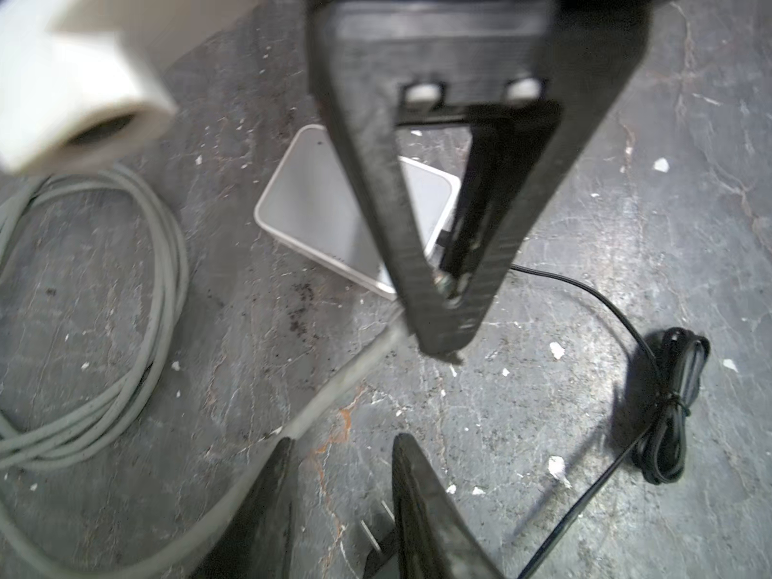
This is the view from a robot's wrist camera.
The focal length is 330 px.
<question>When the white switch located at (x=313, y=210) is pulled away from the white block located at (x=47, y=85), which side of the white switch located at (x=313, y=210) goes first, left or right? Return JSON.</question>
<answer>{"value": "right"}</answer>
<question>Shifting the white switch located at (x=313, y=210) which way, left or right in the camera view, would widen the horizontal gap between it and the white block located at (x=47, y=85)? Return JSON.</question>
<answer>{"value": "right"}</answer>
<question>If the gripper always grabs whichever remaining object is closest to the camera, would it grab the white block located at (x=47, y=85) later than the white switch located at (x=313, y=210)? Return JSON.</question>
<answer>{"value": "no"}</answer>
